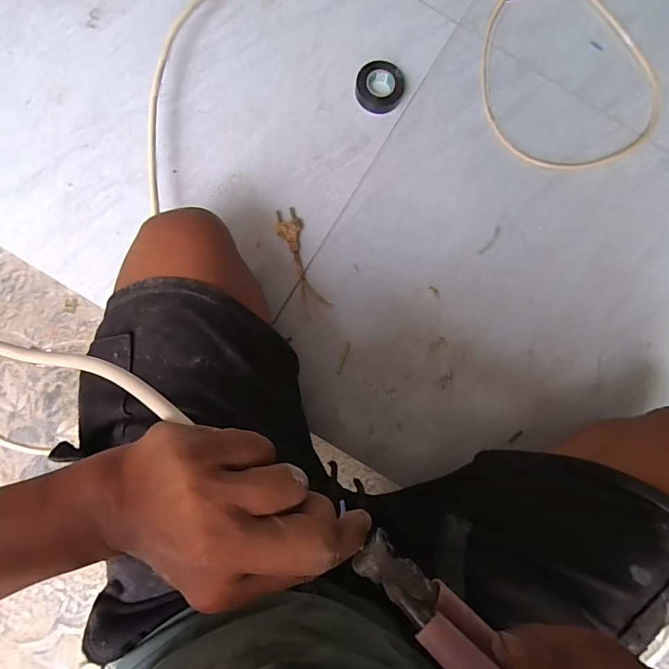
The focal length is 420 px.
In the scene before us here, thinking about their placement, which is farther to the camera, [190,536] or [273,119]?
[273,119]

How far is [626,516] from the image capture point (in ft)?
1.23

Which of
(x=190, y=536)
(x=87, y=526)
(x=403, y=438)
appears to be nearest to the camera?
(x=190, y=536)

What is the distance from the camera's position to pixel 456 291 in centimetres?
55.4

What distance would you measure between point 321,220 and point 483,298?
0.790ft

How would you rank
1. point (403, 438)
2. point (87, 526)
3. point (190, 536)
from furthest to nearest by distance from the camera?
point (403, 438) → point (87, 526) → point (190, 536)

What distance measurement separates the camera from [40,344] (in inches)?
26.16

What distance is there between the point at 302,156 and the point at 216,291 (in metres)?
0.27

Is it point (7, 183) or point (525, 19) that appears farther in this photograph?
point (525, 19)

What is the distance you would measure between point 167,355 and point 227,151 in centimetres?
32.9

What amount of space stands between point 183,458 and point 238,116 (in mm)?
523

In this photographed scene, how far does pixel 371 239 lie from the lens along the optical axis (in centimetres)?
55.7

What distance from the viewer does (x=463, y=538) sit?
1.196ft

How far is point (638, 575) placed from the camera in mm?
351

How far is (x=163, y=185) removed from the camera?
21.10 inches

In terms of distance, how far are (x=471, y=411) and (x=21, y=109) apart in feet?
2.33

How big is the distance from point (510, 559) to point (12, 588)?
0.36 m

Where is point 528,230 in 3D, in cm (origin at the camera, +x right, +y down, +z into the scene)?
(26.6, -14.2, 57.1)

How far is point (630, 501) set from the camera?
0.38m

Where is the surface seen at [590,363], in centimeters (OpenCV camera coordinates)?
(34.3, 3.9, 55.6)

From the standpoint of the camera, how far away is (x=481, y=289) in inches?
21.93

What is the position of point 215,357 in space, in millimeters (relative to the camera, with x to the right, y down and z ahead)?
(-106, 20, 369)
